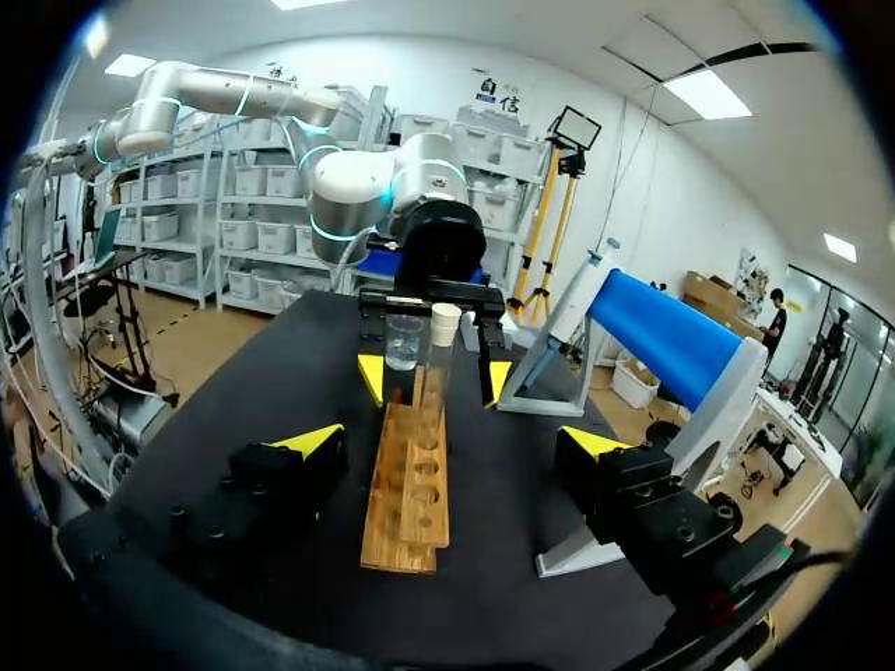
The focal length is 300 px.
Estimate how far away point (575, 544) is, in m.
0.19
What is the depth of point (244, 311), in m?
2.03
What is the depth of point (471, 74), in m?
1.77
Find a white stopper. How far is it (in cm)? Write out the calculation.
Position in the image: (445, 313)
Endpoints: (446, 304), (446, 345)
Size in the image = 345 - 304 = 41 px
Actual size ~ 3.0 cm
Distance = focal length * actual size / size in the image = 300 * 3.0 / 41 = 22.0 cm
